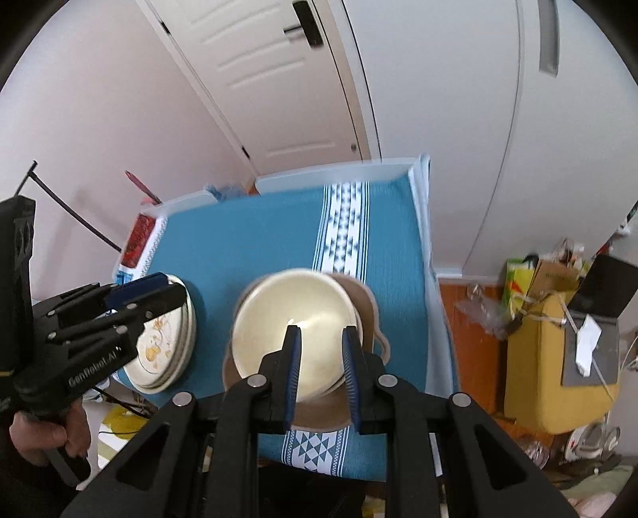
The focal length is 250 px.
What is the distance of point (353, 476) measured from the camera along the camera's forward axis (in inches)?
7.03

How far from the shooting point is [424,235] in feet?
0.783

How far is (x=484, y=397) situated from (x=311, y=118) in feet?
4.934

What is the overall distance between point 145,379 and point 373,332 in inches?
12.84

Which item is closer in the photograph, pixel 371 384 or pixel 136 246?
pixel 371 384

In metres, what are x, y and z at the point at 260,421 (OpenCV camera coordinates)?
(-0.018, 0.046, 0.064)

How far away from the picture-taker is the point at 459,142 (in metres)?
0.391

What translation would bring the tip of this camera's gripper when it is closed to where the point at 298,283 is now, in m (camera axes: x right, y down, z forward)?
(-0.018, -0.028, 0.072)

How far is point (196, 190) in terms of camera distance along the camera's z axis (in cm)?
110.0

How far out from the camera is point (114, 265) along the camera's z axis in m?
0.714

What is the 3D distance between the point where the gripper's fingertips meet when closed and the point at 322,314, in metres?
0.078

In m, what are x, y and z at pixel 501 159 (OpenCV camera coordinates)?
(0.399, -0.247, 0.380)

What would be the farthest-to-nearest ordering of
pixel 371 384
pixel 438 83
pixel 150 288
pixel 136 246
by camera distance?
pixel 136 246
pixel 438 83
pixel 150 288
pixel 371 384

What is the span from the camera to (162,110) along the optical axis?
0.786 metres

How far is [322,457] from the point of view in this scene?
0.641ft

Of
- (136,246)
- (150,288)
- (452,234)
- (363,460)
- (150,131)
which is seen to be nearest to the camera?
(150,288)

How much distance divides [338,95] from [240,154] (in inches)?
28.58

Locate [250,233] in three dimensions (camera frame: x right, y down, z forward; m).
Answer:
(-0.104, -0.060, 0.361)

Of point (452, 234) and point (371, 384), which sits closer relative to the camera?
point (371, 384)

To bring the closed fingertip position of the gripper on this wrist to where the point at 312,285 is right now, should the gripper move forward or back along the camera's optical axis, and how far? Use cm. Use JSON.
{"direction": "forward", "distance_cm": 7.0}

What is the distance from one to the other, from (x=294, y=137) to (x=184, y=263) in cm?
114.9

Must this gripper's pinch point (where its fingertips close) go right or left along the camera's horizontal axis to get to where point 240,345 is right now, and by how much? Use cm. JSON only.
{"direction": "left", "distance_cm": 6.2}

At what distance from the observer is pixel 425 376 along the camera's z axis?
0.208 metres

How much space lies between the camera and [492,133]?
33.6cm

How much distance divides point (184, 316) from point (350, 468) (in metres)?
0.270

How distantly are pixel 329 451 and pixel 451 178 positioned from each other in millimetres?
577

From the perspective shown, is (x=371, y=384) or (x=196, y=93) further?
(x=196, y=93)
